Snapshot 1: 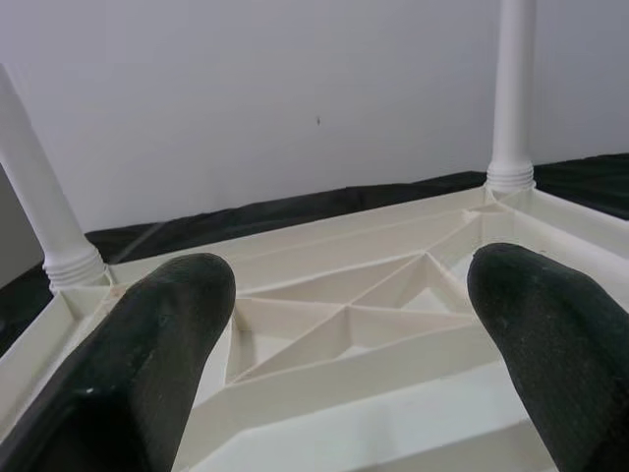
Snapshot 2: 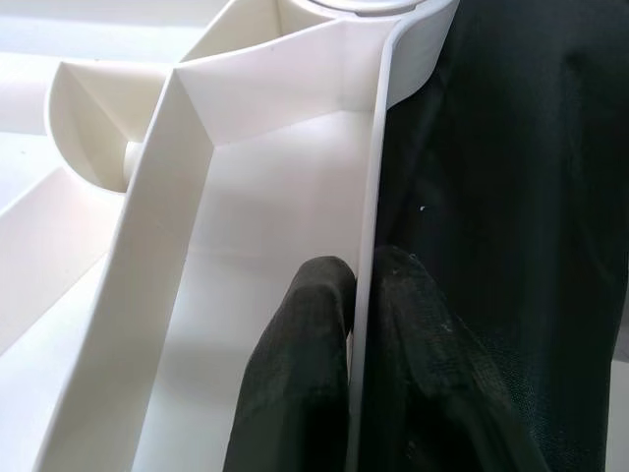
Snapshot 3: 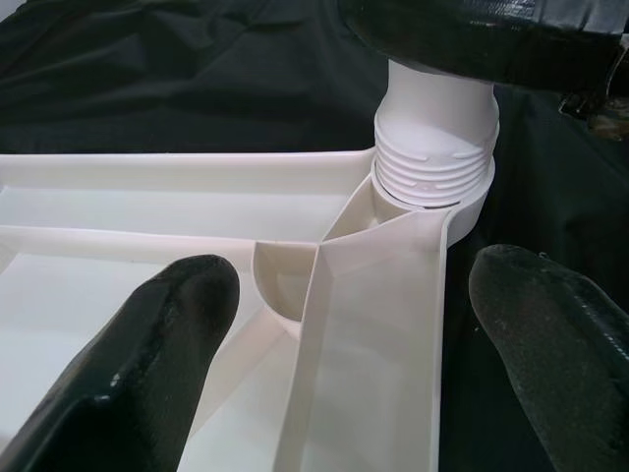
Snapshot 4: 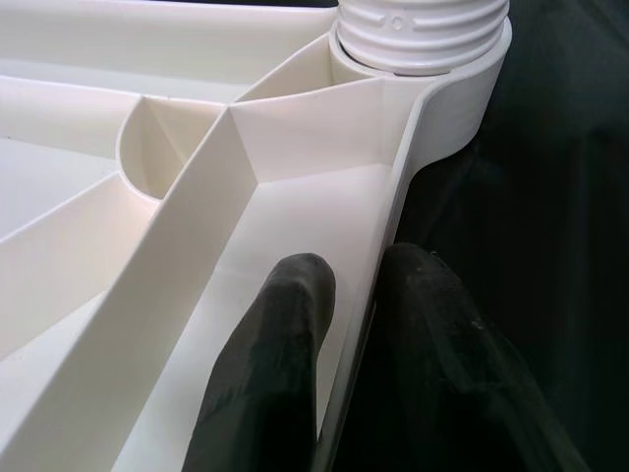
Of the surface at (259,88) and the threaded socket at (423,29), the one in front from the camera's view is the threaded socket at (423,29).
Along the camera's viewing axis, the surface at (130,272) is ten centimetres out.
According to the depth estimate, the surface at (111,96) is fourteen centimetres from the camera.
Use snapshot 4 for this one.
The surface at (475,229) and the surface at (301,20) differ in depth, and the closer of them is the surface at (475,229).
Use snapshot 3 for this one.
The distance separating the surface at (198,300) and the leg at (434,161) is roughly eleven centimetres.
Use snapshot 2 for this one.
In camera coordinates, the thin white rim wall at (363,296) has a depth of seven centimetres.
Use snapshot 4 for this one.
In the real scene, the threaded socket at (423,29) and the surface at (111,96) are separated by eleven centimetres, point to point.
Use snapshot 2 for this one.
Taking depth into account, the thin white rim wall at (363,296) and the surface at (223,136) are eleven centimetres apart.
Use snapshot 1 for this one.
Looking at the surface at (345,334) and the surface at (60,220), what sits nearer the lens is the surface at (345,334).
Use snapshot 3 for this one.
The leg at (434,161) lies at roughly sixteen centimetres from the camera.
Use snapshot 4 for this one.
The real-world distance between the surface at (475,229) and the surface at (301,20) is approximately eleven centimetres.
